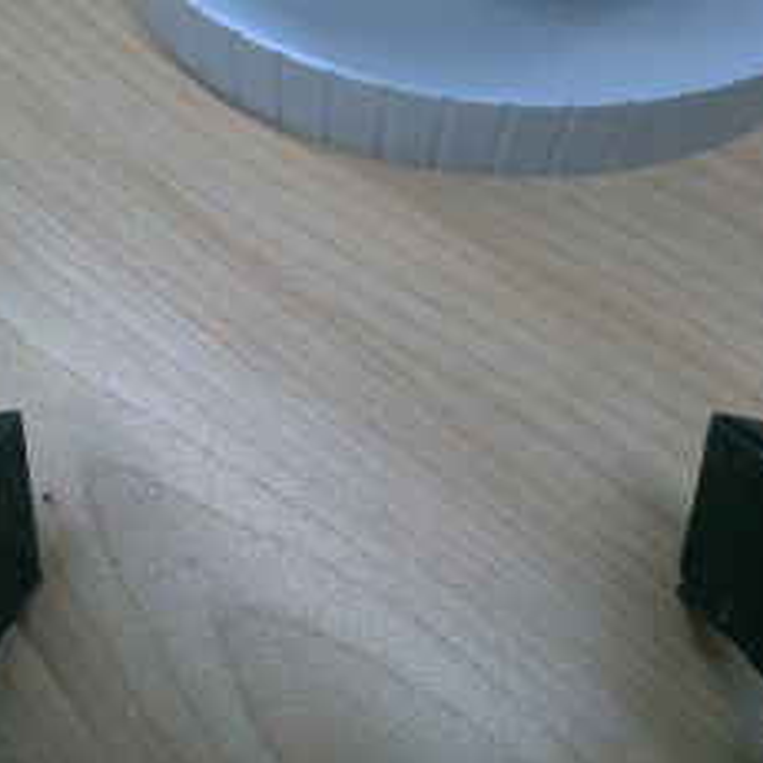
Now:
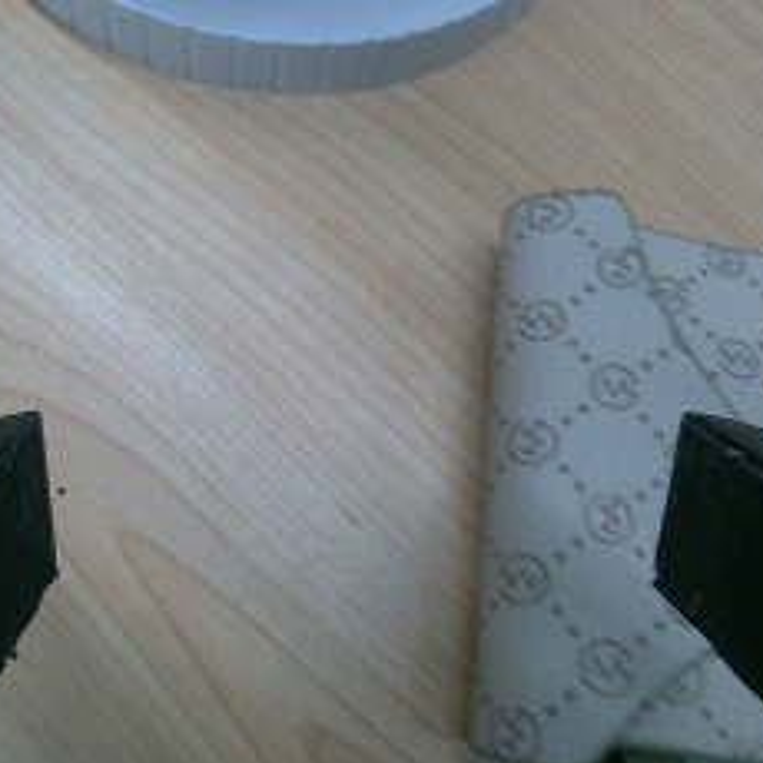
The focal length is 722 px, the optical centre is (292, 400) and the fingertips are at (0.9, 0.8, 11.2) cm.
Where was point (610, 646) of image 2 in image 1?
out of view
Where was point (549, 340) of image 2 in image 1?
out of view
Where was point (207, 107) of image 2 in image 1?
[461, 200]
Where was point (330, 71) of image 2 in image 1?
[623, 140]
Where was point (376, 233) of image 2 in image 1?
[732, 346]
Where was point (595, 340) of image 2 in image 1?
out of view
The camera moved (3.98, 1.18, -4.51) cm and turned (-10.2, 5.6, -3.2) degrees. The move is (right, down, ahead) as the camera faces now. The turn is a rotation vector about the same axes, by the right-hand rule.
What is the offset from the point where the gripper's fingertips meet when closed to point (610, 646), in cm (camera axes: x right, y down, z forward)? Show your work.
Same point in image 1: out of view, so can't triangulate
Depth by eye ≈ 11.3 cm
Right of the camera = (x − centre x) × depth / focal length = (610 − 292) × 11.3 / 722 = 5.0 cm
Down from the camera = (y − centre y) × depth / focal length = (646 − 400) × 11.3 / 722 = 3.9 cm
From the fingertips = (right, down, depth) − fingertips = (5.0, 3.9, 11.3) − (0.9, 0.8, 11.2) = (4.1, 3.1, 0.1) cm
If I closed now, would that point be between the fingertips? no
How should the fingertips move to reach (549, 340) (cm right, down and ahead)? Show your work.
Same point in image 1: out of view, so can't triangulate
Depth by eye ≈ 13.2 cm
Right of the camera = (x − centre x) × depth / focal length = (549 − 292) × 13.2 / 722 = 4.7 cm
Down from the camera = (y − centre y) × depth / focal length = (340 − 400) × 13.2 / 722 = -1.1 cm
From the fingertips = (right, down, depth) − fingertips = (4.7, -1.1, 13.2) − (0.9, 0.8, 11.2) = (3.8, -1.9, 2.0) cm
If I closed now, would that point be between the fingertips? no
